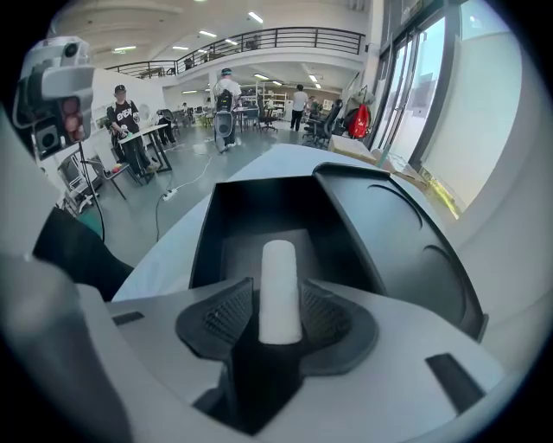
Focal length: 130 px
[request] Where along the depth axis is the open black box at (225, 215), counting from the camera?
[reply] 0.18 metres
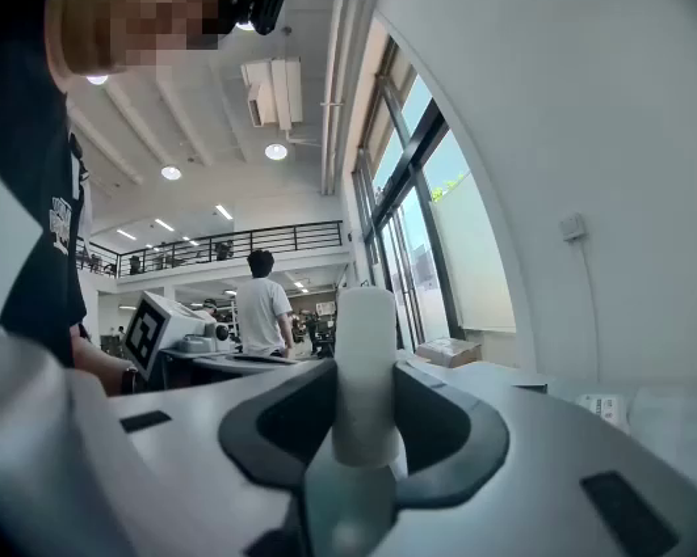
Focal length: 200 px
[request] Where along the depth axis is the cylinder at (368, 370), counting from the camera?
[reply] 0.09 metres
